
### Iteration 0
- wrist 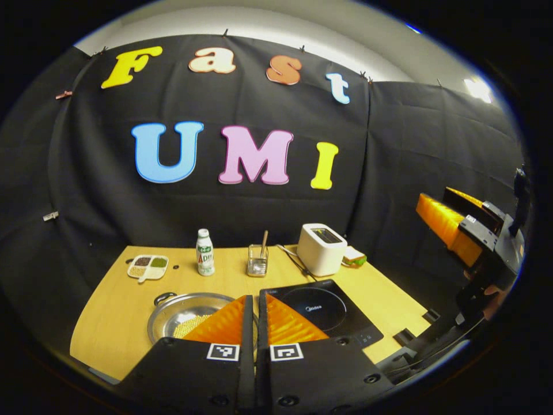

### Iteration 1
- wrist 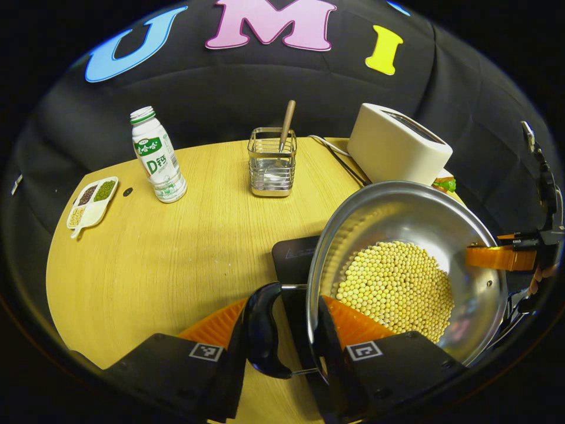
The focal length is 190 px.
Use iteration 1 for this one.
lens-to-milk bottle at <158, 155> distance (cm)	24.0
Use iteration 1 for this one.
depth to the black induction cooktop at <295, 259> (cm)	19.5
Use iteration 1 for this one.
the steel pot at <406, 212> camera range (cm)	20.9
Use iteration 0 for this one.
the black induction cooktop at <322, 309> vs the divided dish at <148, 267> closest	black induction cooktop
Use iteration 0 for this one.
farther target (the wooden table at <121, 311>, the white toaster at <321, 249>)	white toaster
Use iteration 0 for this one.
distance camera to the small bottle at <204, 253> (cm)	59.5
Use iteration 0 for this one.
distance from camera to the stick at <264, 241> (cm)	73.7
